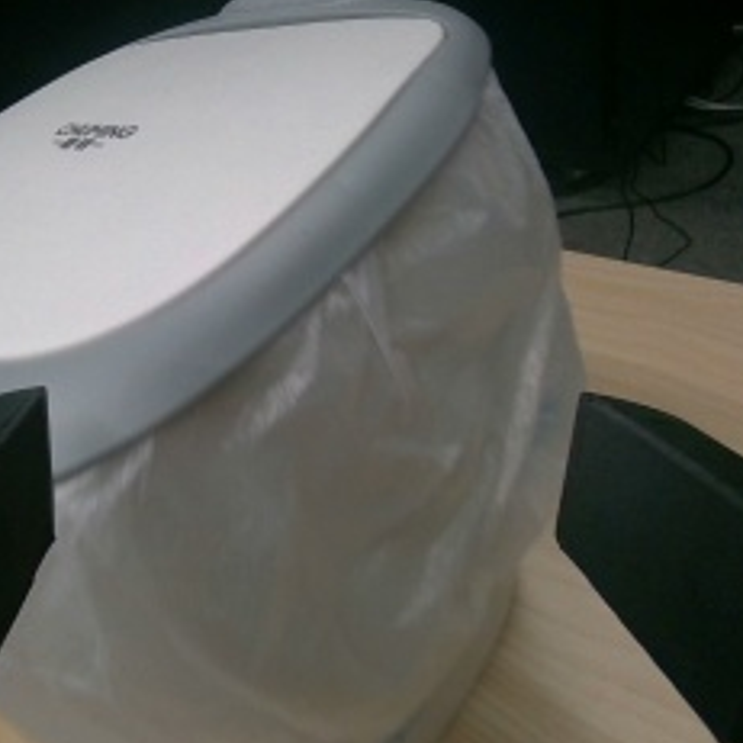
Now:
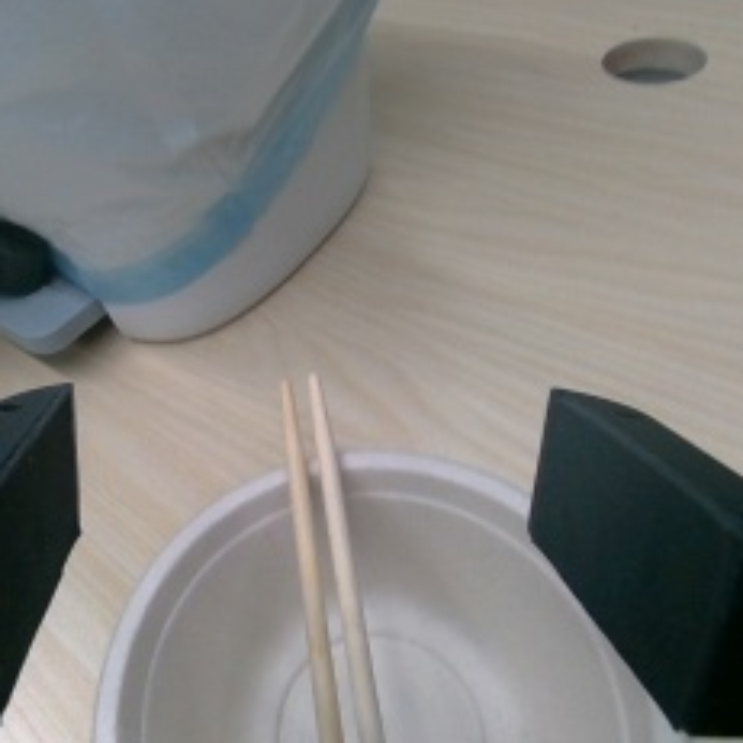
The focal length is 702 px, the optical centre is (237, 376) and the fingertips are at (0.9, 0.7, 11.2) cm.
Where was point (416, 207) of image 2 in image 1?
[573, 632]
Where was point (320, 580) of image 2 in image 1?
out of view
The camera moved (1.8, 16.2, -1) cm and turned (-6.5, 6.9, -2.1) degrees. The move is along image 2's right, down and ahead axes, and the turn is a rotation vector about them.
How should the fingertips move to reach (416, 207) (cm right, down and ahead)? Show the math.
Same point in image 1: (573, 632)
Lens distortion: small
With the camera's turn undone = (573, 632) rotated by (6.5, -6.9, 2.1) degrees = (458, 545)
Disparity in y = 545 - 207 = 338 px
Pixels from centre = 545 - 376 = 169 px
Depth = (focal length * move down - pixels from centre * move ahead) / disparity = (702 * 16.2 - 169 * (-1)) / 338 = (11372.4 - (-169)) / 338 = 11541.4 / 338 = 34.1 cm
Right of the camera = (x - centre x) * depth / focal length = (416 - 237) * 34.1 / 702 = 8.7 cm
Down from the camera = (y - centre y) * depth / focal length = (207 - 376) * 34.1 / 702 = -8.2 cm
From the fingertips = (right, down, depth) - fingertips = (8.7, -8.2, 34.1) - (0.9, 0.7, 11.2) = (7.8, -8.9, 22.9) cm
Between the fingers? no
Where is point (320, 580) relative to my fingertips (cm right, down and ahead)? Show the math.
Same point in image 1: out of view, so can't triangulate
Estimated depth ~ 18.2 cm
Right of the camera = (x - centre x) * depth / focal length = (320 - 237) * 18.2 / 702 = 2.2 cm
Down from the camera = (y - centre y) * depth / focal length = (580 - 376) * 18.2 / 702 = 5.3 cm
From the fingertips = (right, down, depth) - fingertips = (2.2, 5.3, 18.2) - (0.9, 0.7, 11.2) = (1.3, 4.6, 7.0) cm
Between the fingers? no
